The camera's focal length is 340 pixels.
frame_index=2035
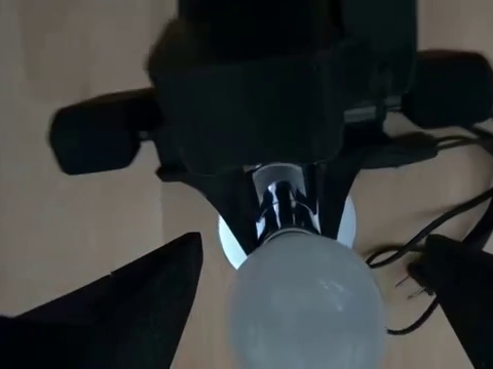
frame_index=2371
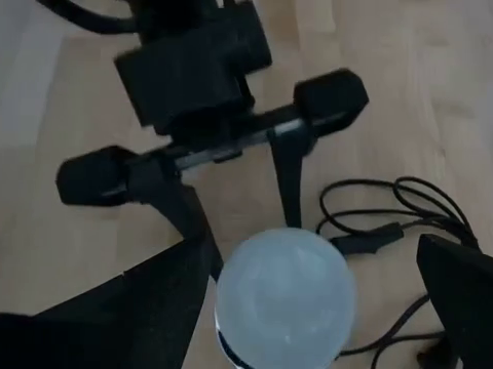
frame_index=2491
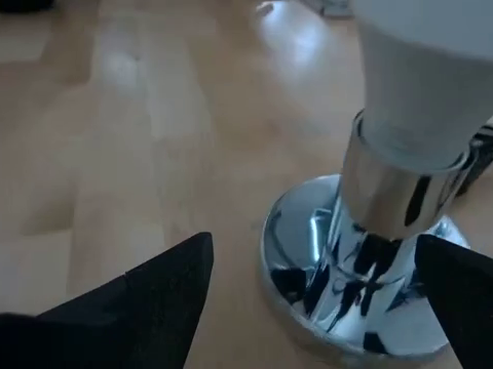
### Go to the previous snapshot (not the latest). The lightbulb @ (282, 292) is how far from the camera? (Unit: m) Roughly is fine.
around 0.13 metres

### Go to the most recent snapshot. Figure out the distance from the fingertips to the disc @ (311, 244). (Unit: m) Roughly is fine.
around 0.04 metres

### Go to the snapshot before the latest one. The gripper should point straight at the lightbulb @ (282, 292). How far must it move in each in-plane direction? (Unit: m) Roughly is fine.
0.01 metres left; 0.03 metres down

